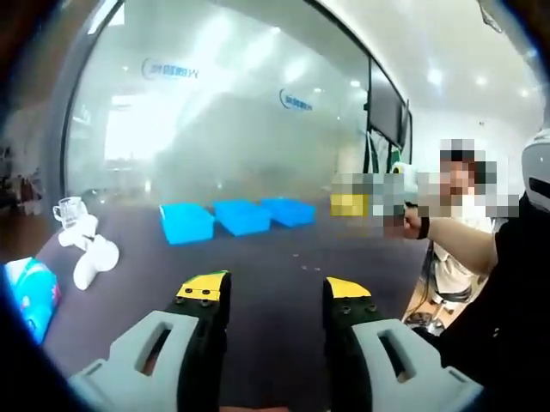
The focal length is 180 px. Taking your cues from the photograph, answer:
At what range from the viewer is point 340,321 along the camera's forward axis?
0.062 m

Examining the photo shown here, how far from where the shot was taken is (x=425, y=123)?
210.6 cm

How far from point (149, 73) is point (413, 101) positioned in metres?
3.302

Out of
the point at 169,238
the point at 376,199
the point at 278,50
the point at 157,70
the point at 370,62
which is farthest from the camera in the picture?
the point at 278,50

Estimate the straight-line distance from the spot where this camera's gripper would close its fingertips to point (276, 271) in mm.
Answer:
204

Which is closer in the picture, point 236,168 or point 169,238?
point 169,238

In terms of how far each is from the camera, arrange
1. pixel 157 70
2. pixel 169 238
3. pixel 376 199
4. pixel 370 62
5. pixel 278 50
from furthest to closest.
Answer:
pixel 278 50, pixel 370 62, pixel 157 70, pixel 169 238, pixel 376 199

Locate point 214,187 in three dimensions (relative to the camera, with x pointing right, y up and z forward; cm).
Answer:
(-26.6, 5.1, 70.5)

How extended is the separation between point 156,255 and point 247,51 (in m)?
0.859

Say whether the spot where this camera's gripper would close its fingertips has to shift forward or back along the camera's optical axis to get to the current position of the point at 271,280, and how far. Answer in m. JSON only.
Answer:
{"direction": "forward", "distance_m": 0.158}

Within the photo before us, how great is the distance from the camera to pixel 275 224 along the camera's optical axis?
578mm

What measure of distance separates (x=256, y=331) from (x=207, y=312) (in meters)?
0.150

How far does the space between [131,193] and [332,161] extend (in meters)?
1.123

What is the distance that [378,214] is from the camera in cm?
26.5

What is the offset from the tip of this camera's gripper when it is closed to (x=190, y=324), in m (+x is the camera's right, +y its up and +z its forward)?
(-0.034, 0.000, -0.070)

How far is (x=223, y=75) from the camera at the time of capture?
1.950 feet

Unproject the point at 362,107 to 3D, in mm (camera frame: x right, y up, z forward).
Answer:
(697, 783, 1283)

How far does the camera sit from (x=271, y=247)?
0.411 meters

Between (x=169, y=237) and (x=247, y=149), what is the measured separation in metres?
0.528

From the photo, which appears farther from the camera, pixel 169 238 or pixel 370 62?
pixel 370 62

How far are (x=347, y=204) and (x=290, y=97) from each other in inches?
30.41

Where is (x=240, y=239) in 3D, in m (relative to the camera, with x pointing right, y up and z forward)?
(-0.099, -0.097, 0.439)

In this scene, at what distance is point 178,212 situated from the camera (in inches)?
18.32

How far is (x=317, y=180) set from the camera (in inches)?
43.18

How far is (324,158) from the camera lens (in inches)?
43.01

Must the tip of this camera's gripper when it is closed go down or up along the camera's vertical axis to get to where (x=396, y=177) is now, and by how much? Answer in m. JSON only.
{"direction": "up", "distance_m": 0.091}

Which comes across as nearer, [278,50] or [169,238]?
[169,238]
